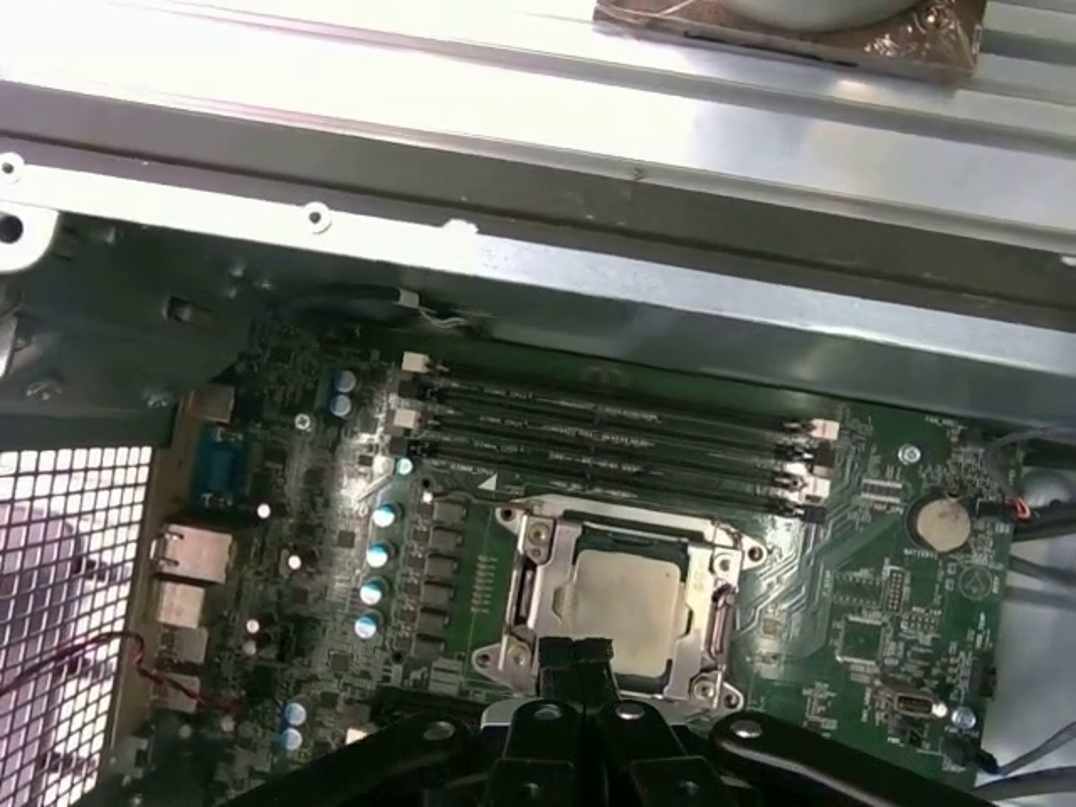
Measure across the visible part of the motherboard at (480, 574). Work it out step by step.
Physical size ≈ 30.4 cm
Edges: (159, 557), (1000, 603)
Size in pixels = √((1000 − 159)² + (603 − 557)²) = 842 px
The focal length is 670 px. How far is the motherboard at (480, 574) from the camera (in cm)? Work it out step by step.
Distance from the camera = focal length × physical size / size in pixels = 670 × 30.4 / 842 = 24.2 cm
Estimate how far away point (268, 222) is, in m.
0.105
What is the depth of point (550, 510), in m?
0.249
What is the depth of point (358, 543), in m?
0.251
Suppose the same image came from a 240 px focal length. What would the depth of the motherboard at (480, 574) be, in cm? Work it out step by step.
Distance from the camera = focal length × physical size / size in pixels = 240 × 30.4 / 842 = 8.7 cm
